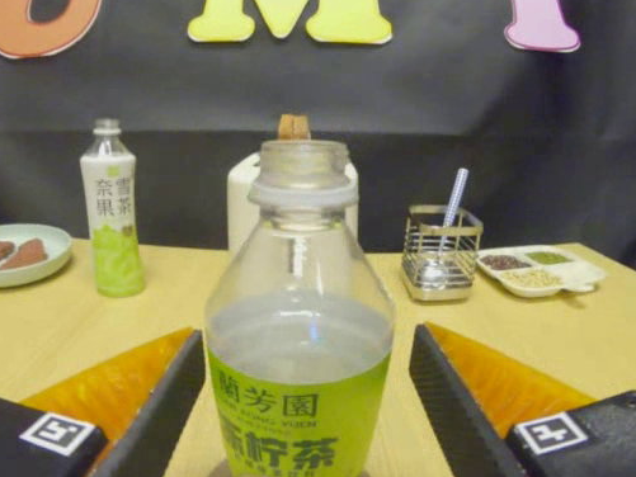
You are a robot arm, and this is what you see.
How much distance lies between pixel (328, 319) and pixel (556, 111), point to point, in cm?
It's about 73.0 cm.
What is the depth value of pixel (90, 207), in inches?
Maybe 16.0 in.
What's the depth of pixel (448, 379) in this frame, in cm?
11.6 cm, roughly.
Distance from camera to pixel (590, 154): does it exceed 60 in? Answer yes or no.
no
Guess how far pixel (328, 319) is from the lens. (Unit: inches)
Its depth is about 5.0 in.
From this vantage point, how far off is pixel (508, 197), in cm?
Close to 68.4 cm.
